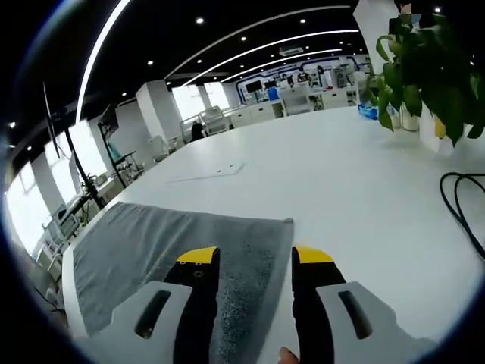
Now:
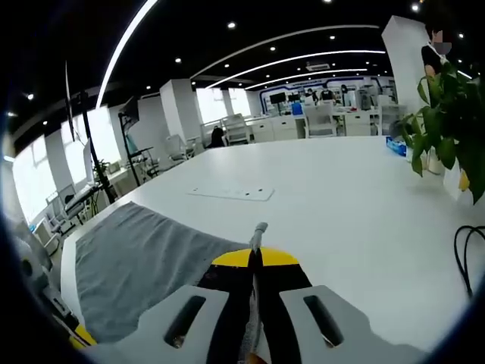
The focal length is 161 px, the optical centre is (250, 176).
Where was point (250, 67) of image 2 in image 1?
[223, 60]
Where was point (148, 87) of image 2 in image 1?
[124, 94]
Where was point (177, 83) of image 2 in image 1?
[152, 85]
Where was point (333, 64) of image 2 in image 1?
[307, 47]
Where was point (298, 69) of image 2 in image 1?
[272, 56]
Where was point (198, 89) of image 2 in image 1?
[173, 89]
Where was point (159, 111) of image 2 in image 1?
[138, 116]
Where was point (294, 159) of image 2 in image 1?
[267, 136]
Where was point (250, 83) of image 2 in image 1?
[225, 75]
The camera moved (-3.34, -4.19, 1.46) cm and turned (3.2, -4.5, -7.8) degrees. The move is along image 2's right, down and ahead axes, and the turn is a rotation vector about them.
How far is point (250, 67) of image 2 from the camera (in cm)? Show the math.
Match in image 1: (223, 60)
Lens distortion: too large to triangulate
Depth ≈ 453.3 cm
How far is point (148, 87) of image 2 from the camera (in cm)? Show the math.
Match in image 1: (124, 94)
Lens distortion: too large to triangulate
Depth ≈ 350.5 cm
